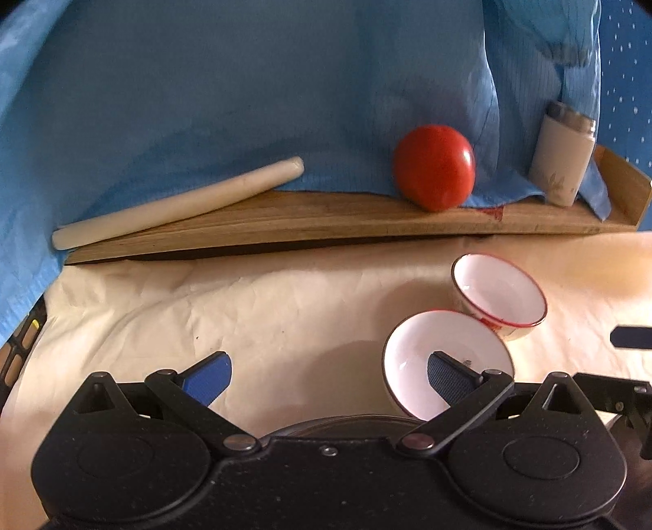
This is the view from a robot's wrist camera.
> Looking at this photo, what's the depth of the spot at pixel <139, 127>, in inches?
I'd say 7.3 inches.
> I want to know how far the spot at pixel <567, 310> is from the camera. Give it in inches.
9.3 inches.
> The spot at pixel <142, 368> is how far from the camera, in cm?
Roughly 19.4 centimeters from the viewpoint.
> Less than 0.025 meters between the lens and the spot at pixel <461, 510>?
No
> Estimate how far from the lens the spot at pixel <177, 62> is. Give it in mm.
Somewhere near 165 millimeters.
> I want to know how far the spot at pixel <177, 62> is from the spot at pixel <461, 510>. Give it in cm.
Straight line: 27.7 centimeters.
